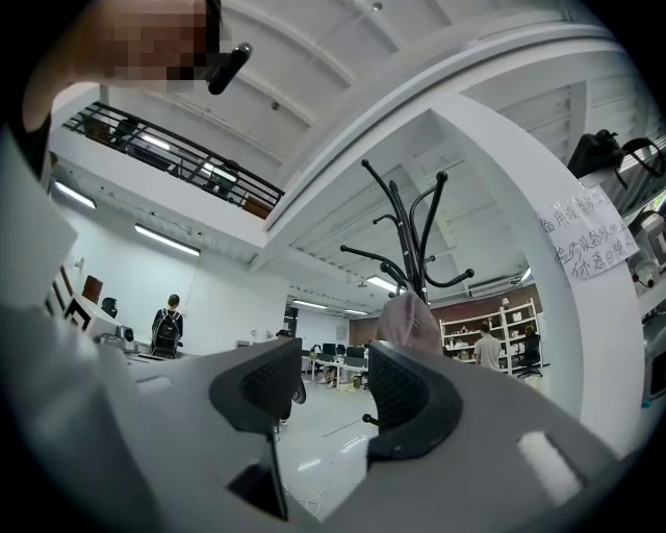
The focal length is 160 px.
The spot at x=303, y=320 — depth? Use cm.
406.4 cm

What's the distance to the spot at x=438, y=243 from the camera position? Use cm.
200.0 cm

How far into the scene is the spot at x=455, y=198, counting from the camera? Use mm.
1384 mm

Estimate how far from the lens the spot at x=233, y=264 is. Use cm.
280.6 cm

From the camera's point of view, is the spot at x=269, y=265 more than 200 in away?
no

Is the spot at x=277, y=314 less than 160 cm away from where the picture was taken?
no

